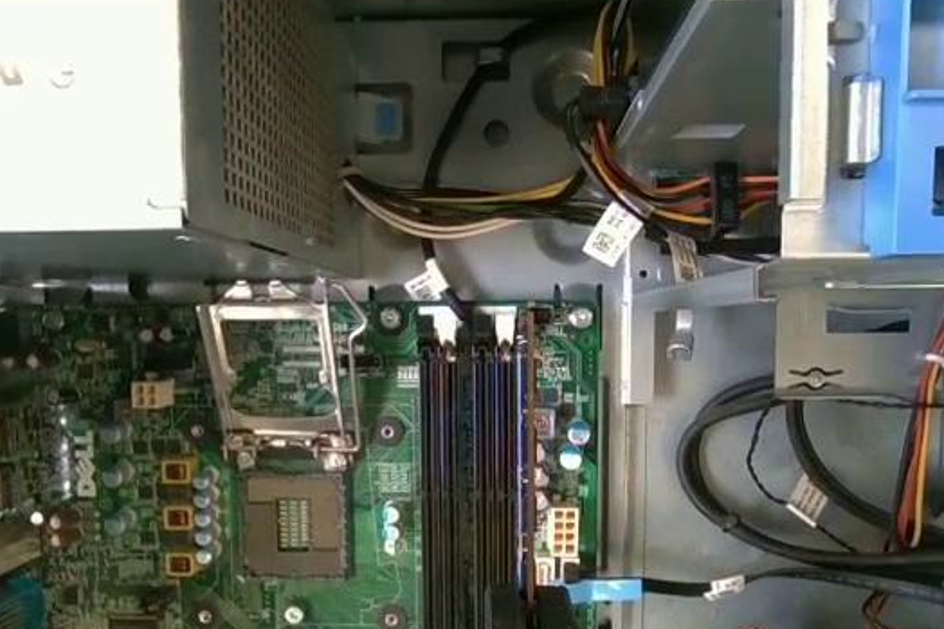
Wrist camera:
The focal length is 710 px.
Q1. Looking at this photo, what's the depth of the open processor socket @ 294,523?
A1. approximately 27.9 cm

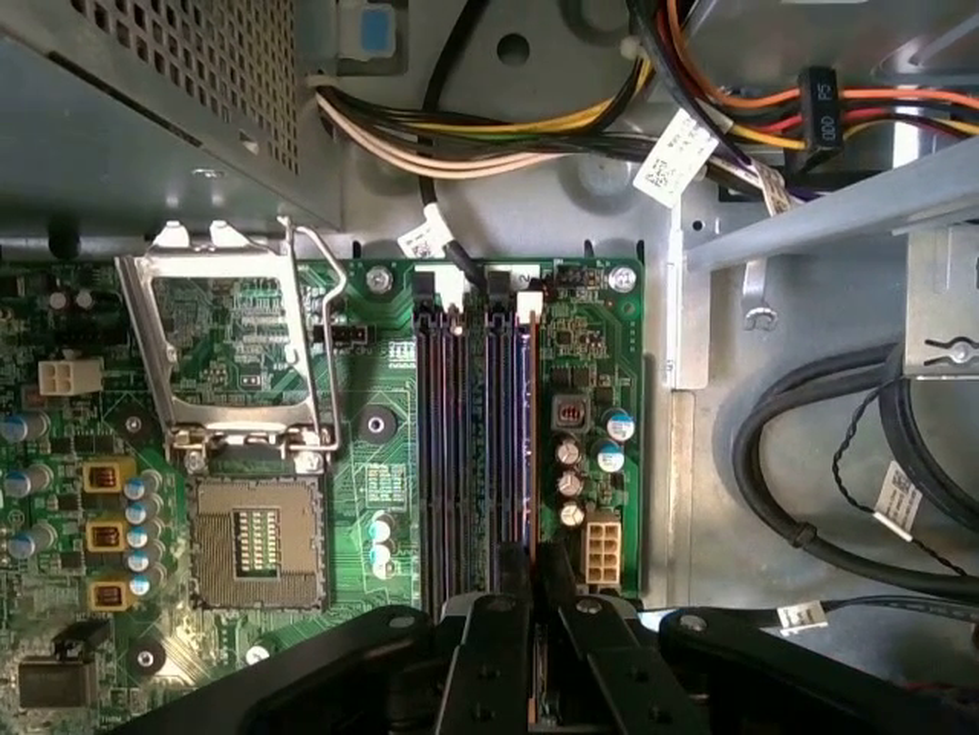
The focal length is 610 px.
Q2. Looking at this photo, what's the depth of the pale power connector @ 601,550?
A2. approximately 17.6 cm

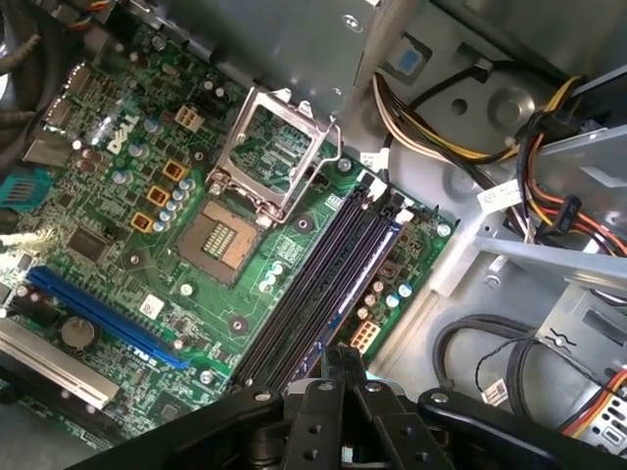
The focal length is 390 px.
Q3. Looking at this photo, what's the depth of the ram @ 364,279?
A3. approximately 21.0 cm

